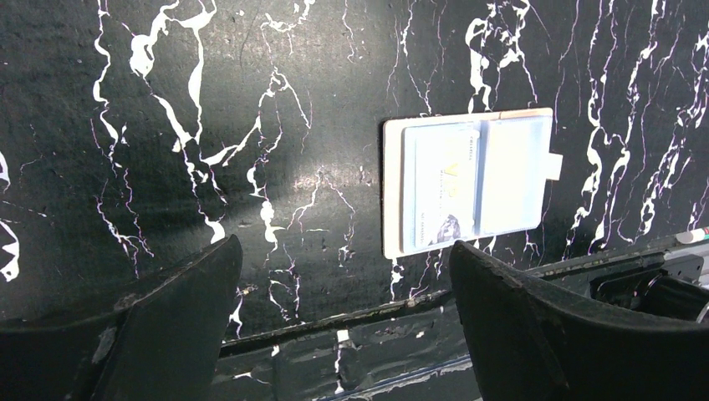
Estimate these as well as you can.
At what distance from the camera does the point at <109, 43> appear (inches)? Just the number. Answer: 7.1
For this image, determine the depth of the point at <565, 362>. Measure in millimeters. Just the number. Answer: 70
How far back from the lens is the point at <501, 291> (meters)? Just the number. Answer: 0.099
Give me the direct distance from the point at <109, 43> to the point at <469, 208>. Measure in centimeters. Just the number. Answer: 25.6
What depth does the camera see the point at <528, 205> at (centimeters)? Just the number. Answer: 30.6
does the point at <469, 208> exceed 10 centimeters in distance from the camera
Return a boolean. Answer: True
